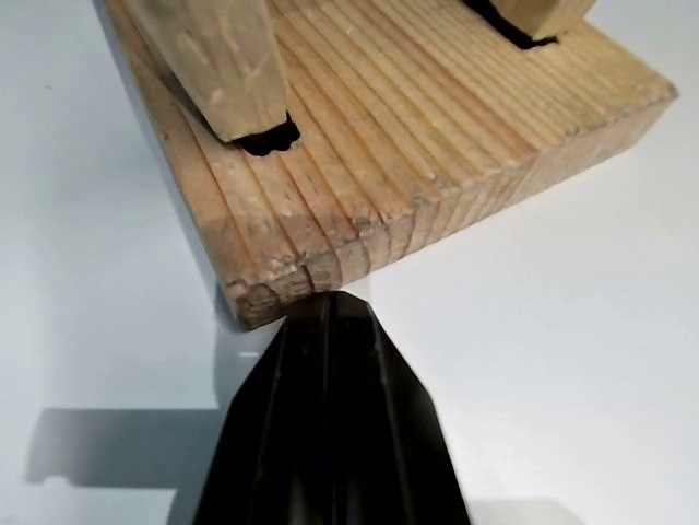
Identify whichever of the point at (286, 247) and the point at (176, 208) lies farther from the camera.
Answer: The point at (176, 208).
Range to the point at (571, 128)?
Answer: ~0.109 meters.
So is the point at (153, 377) further from the camera than 0.14 meters, would you say?
Answer: No.
I'd like the distance from the camera to the point at (23, 275).
Answer: ~0.103 meters.
What's the z-distance of the point at (494, 164) from the camera?
Answer: ~0.100 meters.
Judging from the image, how far is the point at (23, 275) from the point at (571, 128)?
Answer: ~0.182 meters.
distance the point at (176, 208) and the point at (286, 247)
Answer: ~0.053 meters.
Does the gap between the lens and the point at (168, 230) exceed 0.087 meters?
Answer: Yes.
